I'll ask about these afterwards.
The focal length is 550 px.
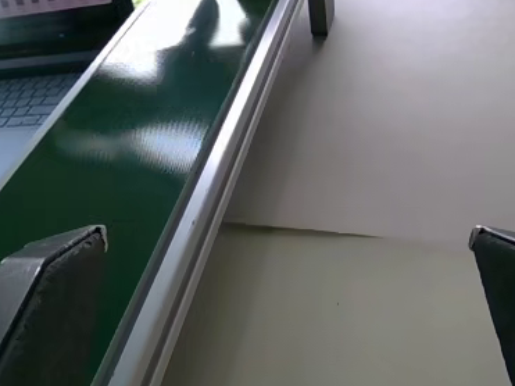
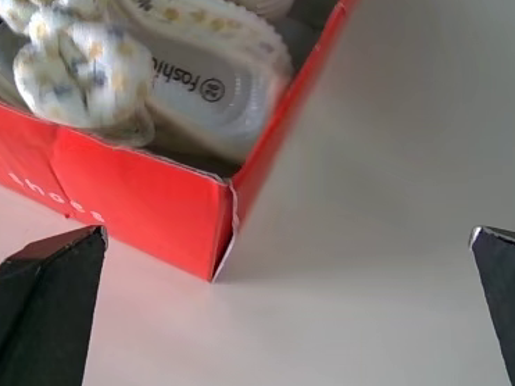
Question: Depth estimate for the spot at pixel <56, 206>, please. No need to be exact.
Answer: about 20 cm

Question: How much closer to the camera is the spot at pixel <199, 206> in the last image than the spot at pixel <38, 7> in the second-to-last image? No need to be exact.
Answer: 37 cm

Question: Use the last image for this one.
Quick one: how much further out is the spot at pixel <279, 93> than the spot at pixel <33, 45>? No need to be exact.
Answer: about 4 cm

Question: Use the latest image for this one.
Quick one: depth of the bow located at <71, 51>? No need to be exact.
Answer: about 14 cm

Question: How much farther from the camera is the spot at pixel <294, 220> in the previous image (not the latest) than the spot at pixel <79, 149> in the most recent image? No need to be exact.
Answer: 12 cm

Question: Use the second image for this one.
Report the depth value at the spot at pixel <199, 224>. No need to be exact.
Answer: about 16 cm

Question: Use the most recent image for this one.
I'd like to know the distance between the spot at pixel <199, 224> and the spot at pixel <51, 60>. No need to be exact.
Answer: about 6 cm

